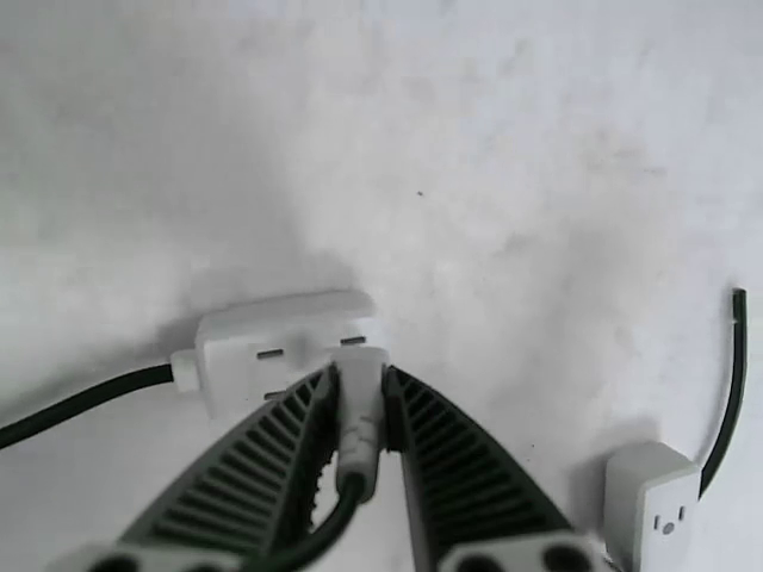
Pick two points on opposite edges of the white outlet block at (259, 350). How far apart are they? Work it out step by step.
Real span ~ 6.1 cm
Opposite edges: (177, 383), (373, 305)
Apparent span = sqrt((373 - 177)**2 + (383 - 305)**2) = 211 px
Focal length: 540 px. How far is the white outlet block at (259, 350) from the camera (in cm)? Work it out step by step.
Depth = focal length * real span / apparent span = 540 * 6.1 / 211 = 15.6 cm
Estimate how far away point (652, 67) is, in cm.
18.5
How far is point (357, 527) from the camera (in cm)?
19.5
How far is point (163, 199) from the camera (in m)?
0.149
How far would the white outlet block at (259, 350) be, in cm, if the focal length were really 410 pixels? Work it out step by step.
Depth = focal length * real span / apparent span = 410 * 6.1 / 211 = 11.9 cm
